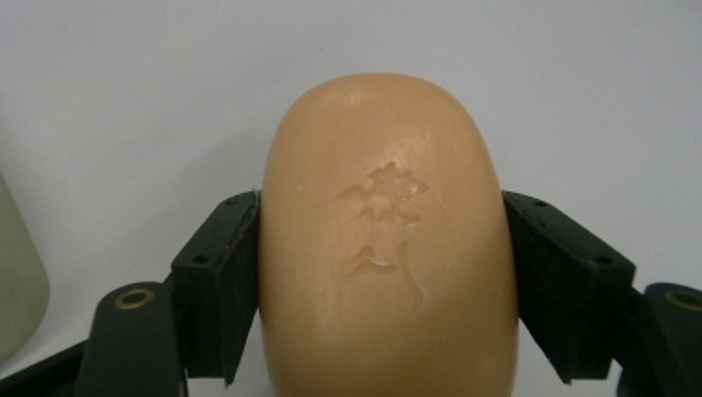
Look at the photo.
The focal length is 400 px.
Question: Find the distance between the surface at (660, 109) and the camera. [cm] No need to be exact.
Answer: 18 centimetres

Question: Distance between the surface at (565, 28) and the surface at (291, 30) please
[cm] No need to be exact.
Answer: 14 centimetres

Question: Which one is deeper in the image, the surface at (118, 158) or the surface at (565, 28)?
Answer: the surface at (565, 28)

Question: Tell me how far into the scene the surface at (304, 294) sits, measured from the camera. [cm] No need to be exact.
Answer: 8 centimetres

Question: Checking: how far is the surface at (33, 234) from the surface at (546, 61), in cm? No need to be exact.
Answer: 23 centimetres

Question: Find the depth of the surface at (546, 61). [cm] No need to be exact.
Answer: 19 centimetres

